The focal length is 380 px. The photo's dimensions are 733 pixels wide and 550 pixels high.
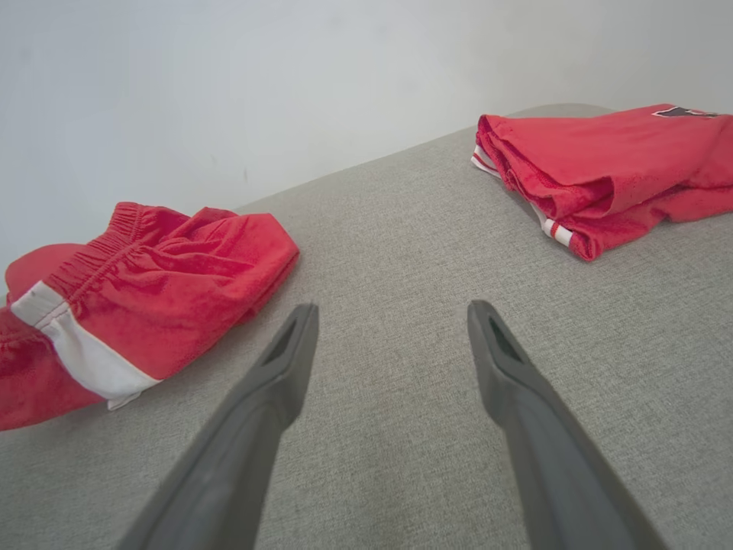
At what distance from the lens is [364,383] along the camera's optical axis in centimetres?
19.4

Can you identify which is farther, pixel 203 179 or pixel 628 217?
pixel 203 179

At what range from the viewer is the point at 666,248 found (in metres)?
0.198

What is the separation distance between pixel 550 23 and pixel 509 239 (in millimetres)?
542

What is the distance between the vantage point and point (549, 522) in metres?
0.054

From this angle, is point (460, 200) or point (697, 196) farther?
point (460, 200)

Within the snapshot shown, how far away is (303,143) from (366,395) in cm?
53.9

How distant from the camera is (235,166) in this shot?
2.127 ft

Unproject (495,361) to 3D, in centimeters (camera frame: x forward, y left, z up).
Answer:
(8.2, -3.0, -2.0)

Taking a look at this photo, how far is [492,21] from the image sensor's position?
573 millimetres

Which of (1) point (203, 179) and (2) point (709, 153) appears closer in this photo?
(2) point (709, 153)

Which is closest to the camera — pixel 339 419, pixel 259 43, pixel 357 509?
pixel 357 509

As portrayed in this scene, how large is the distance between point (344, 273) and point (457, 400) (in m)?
0.128

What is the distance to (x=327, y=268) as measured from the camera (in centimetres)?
28.0

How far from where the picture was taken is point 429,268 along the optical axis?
0.245 meters

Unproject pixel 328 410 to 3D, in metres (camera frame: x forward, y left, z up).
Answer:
(0.189, 0.019, -0.069)

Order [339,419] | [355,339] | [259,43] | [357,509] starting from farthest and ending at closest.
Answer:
[259,43] > [355,339] > [339,419] > [357,509]

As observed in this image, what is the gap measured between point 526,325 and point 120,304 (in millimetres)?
213

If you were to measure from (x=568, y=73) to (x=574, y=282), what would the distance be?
0.590 metres

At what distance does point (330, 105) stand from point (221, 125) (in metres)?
0.172

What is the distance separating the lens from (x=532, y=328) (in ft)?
0.611

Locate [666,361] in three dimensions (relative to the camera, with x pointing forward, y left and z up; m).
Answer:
(0.152, -0.138, -0.039)

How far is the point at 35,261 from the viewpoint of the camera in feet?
0.725
